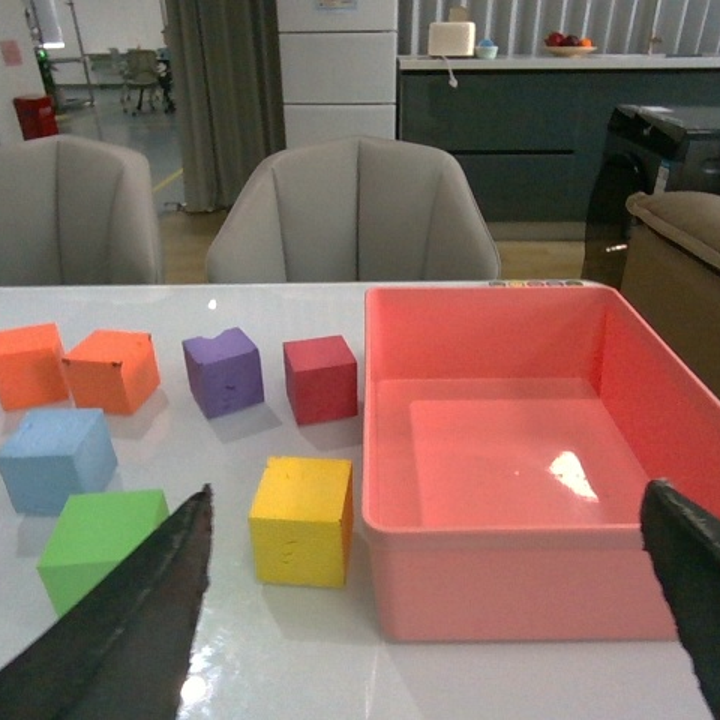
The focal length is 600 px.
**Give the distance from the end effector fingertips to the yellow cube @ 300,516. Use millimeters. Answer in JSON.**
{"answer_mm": 287}

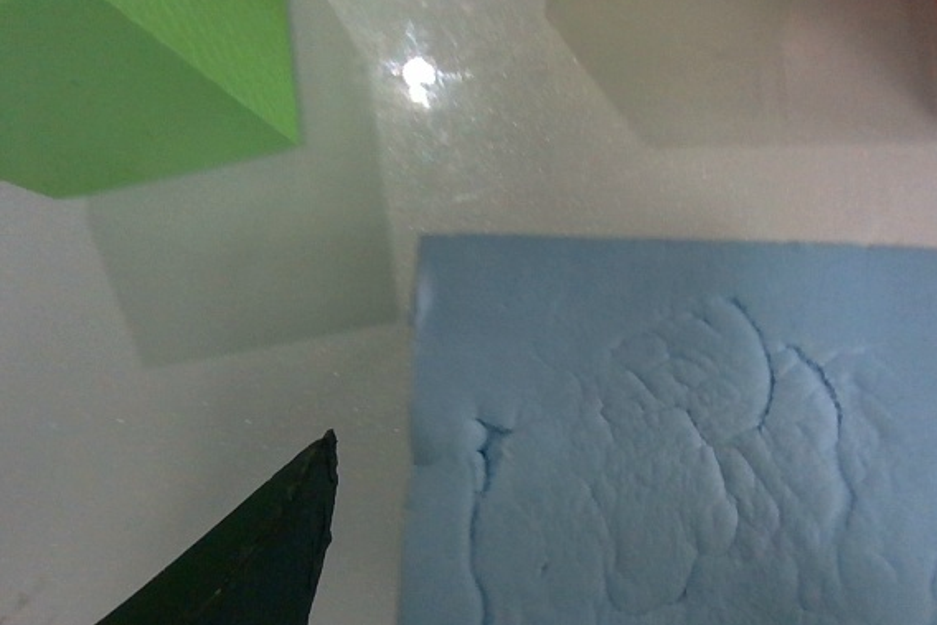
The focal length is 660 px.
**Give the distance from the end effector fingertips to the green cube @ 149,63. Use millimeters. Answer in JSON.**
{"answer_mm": 99}

